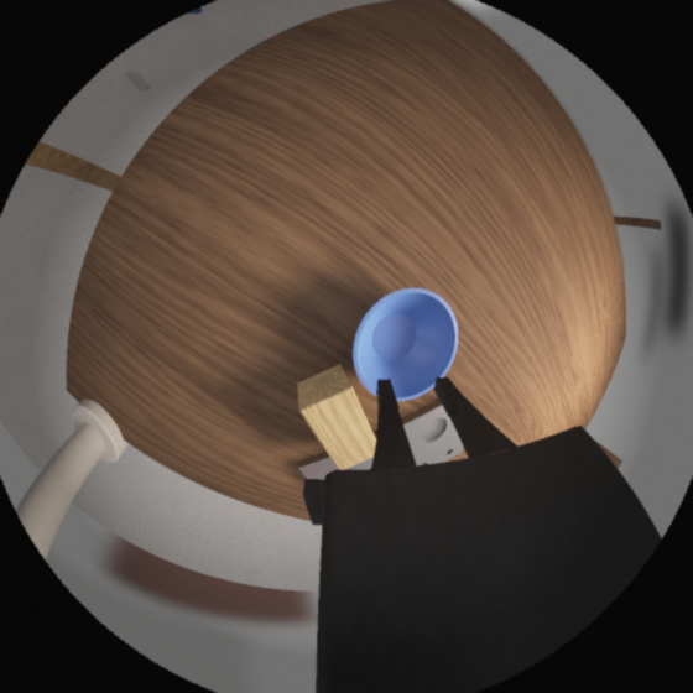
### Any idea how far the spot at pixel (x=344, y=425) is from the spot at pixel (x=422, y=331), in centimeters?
10.7

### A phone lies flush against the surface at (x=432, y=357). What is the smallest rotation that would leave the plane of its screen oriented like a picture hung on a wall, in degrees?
36

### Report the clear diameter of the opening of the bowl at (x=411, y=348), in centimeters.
8.7

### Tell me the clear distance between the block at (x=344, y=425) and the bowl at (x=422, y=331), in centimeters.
0.8

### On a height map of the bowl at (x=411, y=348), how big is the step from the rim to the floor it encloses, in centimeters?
3.2

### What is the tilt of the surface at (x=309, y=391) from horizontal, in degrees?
90

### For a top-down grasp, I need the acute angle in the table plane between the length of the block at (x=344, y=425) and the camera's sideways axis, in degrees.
68

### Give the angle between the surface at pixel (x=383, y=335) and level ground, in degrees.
0

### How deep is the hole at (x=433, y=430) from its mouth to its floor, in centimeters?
0.6

